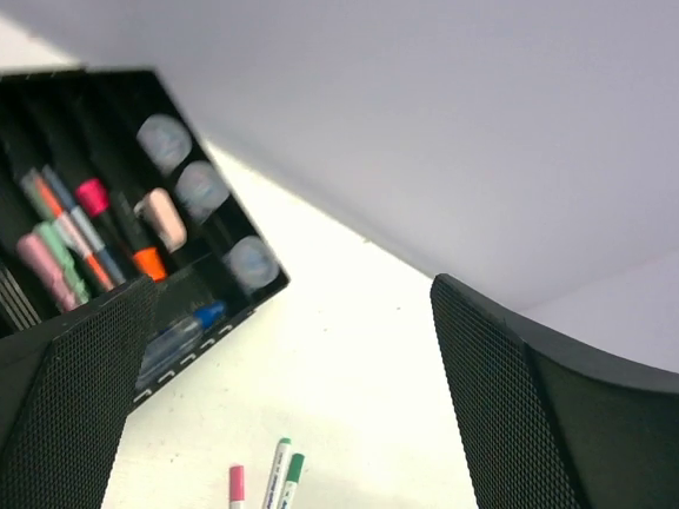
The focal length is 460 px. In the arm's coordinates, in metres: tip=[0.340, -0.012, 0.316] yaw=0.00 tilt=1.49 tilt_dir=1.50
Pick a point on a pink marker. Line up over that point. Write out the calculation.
Pink marker: at (237, 473)
Spot straight below the gripper: (21, 449)
Gap right in the image ≈ 0.192 m
Gap up in the image ≈ 0.001 m
Image right, in the arm's axes = (cos(yaw), sin(yaw)) = (cos(0.00), sin(0.00)) = (1.000, 0.000)
Image up, in the arm's axes = (-sin(yaw), cos(yaw)) = (0.000, 1.000)
Move = gap right × image right + gap up × image up = 0.192 × (1.000, 0.000) + 0.001 × (0.000, 1.000) = (0.192, 0.001) m
New position = tip + move = (0.340, -0.012) + (0.192, 0.001) = (0.532, -0.011) m
Distance to move = √(0.192² + 0.001²) = 0.192 m
Already lined up (within 0.02 m)? 0.192 ≥ 0.02, so no
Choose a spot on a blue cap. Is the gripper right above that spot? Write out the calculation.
Blue cap: at (210, 314)
Spot straight below the gripper: (21, 449)
Gap right in the image ≈ 0.132 m
Gap up in the image ≈ 0.145 m
Image right, in the arm's axes = (cos(yaw), sin(yaw)) = (cos(0.00), sin(0.00)) = (1.000, 0.000)
Image up, in the arm's axes = (-sin(yaw), cos(yaw)) = (0.000, 1.000)
Move = gap right × image right + gap up × image up = 0.132 × (1.000, 0.000) + 0.145 × (0.000, 1.000) = (0.132, 0.145) m
New position = tip + move = (0.340, -0.012) + (0.132, 0.145) = (0.472, 0.133) m
Distance to move = √(0.132² + 0.145²) = 0.196 m
Lined up (within 0.02 m)? 0.196 ≥ 0.02, so no
